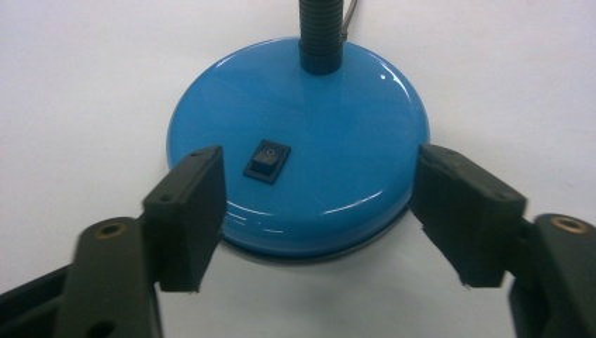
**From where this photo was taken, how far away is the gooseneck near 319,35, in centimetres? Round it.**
16 cm

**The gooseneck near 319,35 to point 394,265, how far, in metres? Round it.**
0.12 m

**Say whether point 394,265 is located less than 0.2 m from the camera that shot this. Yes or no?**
yes

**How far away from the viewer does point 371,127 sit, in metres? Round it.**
0.15 m

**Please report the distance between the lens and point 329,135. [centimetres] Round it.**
15 cm

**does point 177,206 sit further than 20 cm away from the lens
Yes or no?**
no

